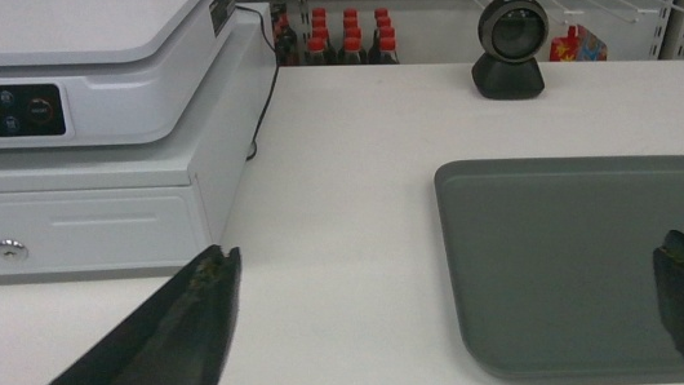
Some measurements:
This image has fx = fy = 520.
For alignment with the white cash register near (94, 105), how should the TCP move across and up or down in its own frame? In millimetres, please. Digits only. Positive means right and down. (-209, 87)
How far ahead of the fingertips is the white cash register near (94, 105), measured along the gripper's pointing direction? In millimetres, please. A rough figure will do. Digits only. 234
